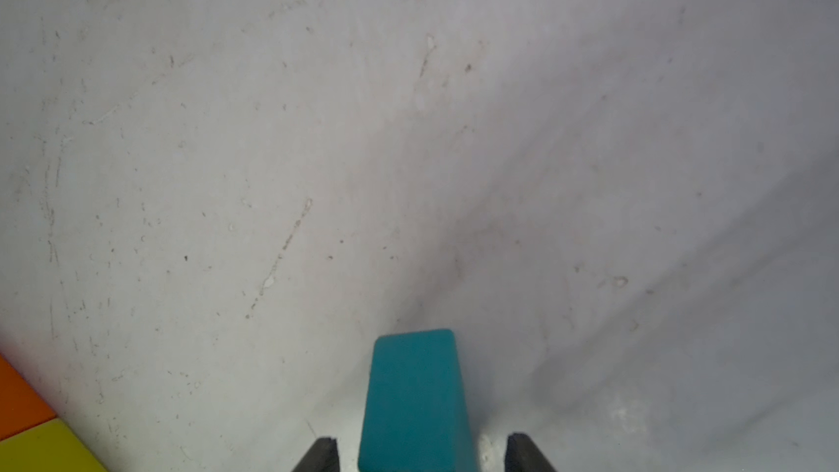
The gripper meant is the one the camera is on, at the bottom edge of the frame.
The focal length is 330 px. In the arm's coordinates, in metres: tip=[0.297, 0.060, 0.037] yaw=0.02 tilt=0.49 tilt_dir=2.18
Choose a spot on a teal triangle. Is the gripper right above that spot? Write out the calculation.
Teal triangle: at (414, 411)
Where the gripper would land: (420, 454)
Gap right in the image: about -0.004 m
Gap up in the image: about 0.008 m
Image right, in the arm's axes = (cos(yaw), sin(yaw)) = (cos(0.02), sin(0.02)) = (1.000, 0.020)
Image up, in the arm's axes = (-sin(yaw), cos(yaw)) = (-0.020, 1.000)
Move = gap right * image right + gap up * image up = -0.004 * (1.000, 0.020) + 0.008 * (-0.020, 1.000) = (-0.004, 0.008) m
Target = tip + move = (0.297, 0.060) + (-0.004, 0.008) = (0.293, 0.068) m
Length of the move = sqrt((-0.004)^2 + 0.008^2) = 0.009 m
Lined up (within 0.02 m)? 0.009 < 0.02, so yes
